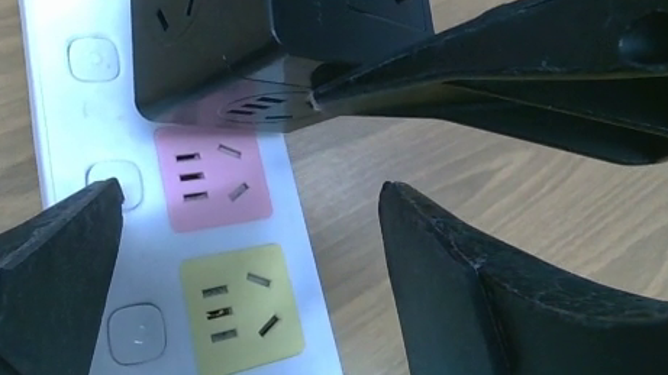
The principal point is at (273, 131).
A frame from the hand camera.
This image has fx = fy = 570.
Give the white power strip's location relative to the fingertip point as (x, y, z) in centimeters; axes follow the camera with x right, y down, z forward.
(-1.0, 5.0, 0.4)
